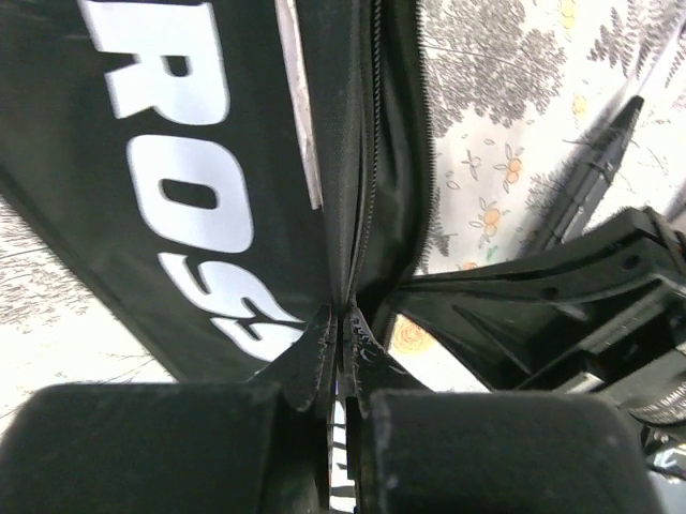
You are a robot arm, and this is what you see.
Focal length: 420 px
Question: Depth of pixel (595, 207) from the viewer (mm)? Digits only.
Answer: 285

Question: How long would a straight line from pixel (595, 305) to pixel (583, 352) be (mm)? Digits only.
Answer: 22

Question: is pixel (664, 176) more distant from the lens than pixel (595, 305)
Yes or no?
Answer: Yes.

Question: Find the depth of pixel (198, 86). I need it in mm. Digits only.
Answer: 178

